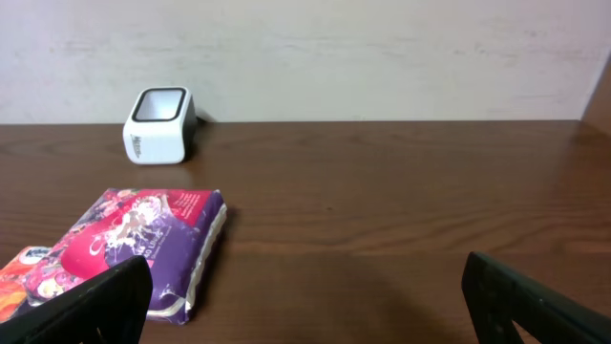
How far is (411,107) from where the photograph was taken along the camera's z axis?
56.5cm

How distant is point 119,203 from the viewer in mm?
296

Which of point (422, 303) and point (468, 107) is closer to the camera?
point (422, 303)

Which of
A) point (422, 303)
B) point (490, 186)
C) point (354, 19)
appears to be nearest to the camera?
point (422, 303)

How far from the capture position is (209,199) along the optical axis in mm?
308

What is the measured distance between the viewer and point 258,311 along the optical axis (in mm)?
266

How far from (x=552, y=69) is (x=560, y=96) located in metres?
0.060

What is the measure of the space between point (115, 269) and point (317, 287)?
226 millimetres

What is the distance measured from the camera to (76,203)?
40.8 cm

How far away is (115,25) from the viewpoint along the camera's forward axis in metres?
0.507

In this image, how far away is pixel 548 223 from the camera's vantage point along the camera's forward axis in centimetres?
35.2

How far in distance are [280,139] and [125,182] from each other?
24.6 centimetres

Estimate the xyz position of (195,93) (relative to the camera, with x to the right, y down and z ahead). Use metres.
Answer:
(-0.196, -0.141, 0.563)

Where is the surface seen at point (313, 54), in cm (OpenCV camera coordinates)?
(1.8, -19.6, 52.3)

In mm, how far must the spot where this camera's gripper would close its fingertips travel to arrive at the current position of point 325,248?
236

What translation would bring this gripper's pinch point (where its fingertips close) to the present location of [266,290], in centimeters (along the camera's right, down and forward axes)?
(-3.3, 7.5, 19.0)

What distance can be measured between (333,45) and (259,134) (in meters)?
0.199

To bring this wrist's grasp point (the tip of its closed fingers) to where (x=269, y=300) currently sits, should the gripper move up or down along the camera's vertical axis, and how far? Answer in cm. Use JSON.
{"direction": "down", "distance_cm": 8.0}

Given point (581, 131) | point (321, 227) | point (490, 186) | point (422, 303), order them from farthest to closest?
point (581, 131)
point (490, 186)
point (321, 227)
point (422, 303)

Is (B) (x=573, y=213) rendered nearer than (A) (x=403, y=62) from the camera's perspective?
Yes

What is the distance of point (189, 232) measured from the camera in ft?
0.896

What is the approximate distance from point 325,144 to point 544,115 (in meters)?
0.418

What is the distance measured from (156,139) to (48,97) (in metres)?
0.314

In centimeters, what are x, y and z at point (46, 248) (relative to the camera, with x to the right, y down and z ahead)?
(-23.8, 7.3, 28.5)

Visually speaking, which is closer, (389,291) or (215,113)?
(389,291)

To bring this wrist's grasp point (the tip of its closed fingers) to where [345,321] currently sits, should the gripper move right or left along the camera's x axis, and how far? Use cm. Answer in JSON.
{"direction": "right", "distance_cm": 3.5}

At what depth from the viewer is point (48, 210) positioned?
15.57 inches
